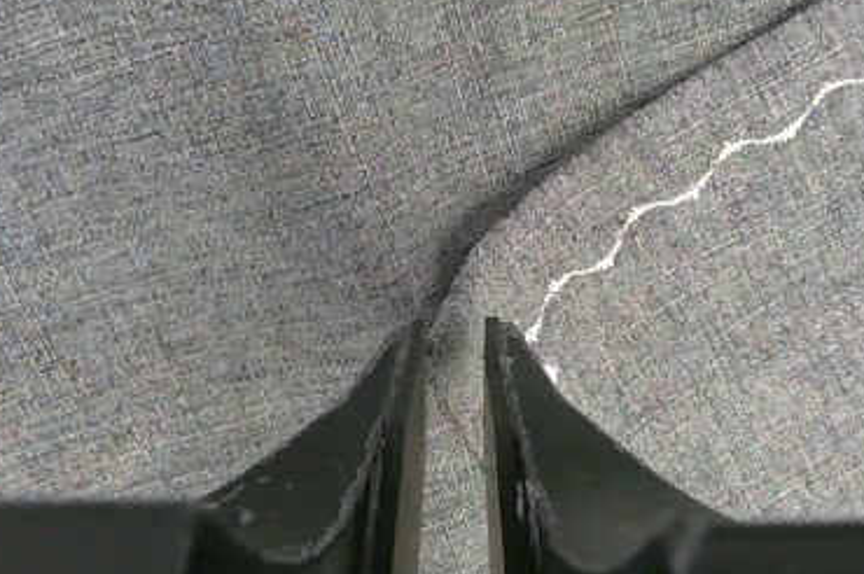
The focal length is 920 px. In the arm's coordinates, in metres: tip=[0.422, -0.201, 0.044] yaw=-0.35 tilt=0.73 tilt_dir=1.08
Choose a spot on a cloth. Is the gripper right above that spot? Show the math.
Cloth: at (178, 29)
Going straight down, the gripper lands at: (435, 301)
Gap right in the picture ~ -0.047 m
Gap up in the picture ~ 0.053 m
Picture right, in the arm's axes = (cos(yaw), sin(yaw)) = (cos(-0.35), sin(-0.35)) = (0.939, -0.343)
Picture up, in the arm's axes = (-sin(yaw), cos(yaw)) = (0.343, 0.939)
Move = gap right * picture right + gap up * picture up = -0.047 * (0.939, -0.343) + 0.053 * (0.343, 0.939) = (-0.026, 0.066) m
Target = tip + move = (0.422, -0.201) + (-0.026, 0.066) = (0.396, -0.135) m
Distance to move = sqrt((-0.026)**2 + 0.066**2) = 0.071 m
Lined up (within 0.02 m)? 0.071 >= 0.02, so no
